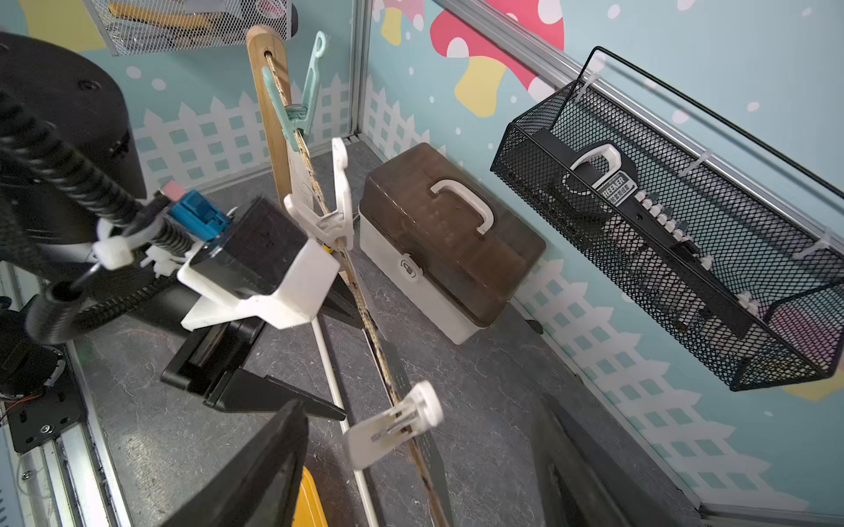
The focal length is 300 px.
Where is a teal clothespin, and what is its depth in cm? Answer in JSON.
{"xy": [297, 114], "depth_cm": 20.7}
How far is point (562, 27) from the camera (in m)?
0.441
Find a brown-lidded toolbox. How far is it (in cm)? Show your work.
Pixel: (452, 247)
Opposite edges: (369, 174), (508, 300)
Size in pixels = sqrt((508 - 369)^2 + (300 - 174)^2) = 188 px
Actual size ≈ 30.5 cm
Depth = focal length * actual size / size in pixels = 300 * 30.5 / 188 = 48.7 cm
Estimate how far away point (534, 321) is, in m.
0.719
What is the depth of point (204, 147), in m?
0.686
